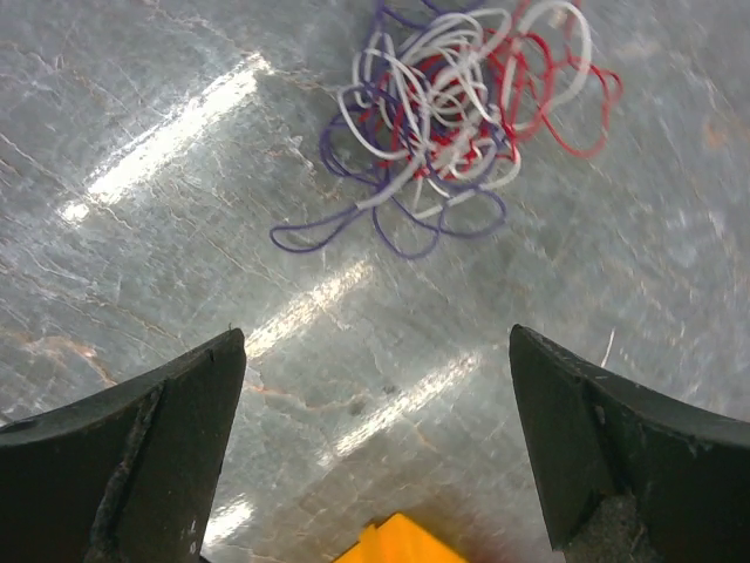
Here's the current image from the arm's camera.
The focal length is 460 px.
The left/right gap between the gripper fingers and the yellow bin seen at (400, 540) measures 1.5 cm right.
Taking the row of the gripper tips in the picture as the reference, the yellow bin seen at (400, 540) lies below it.
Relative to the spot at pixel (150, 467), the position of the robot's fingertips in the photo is higher.
